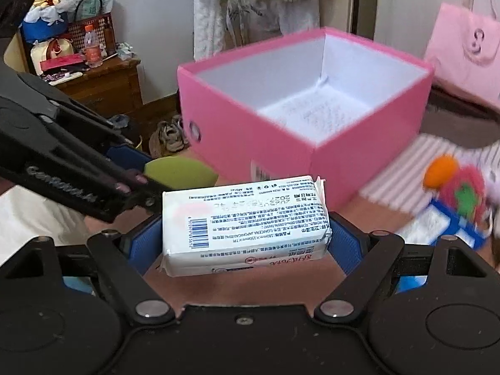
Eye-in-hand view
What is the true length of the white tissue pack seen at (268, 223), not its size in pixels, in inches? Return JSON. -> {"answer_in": 2.7}
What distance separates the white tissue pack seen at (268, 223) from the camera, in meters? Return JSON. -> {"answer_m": 0.124}
